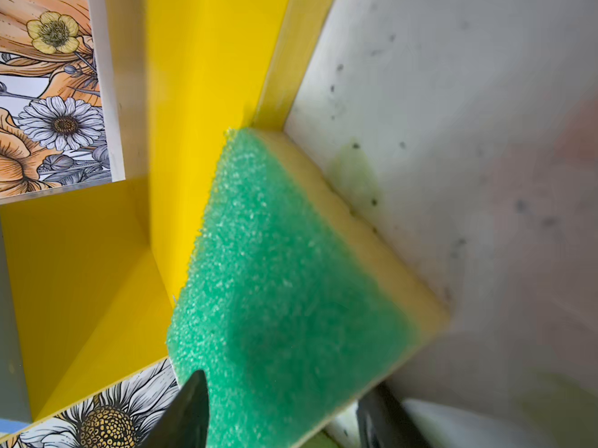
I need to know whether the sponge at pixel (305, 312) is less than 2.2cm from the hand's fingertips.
no

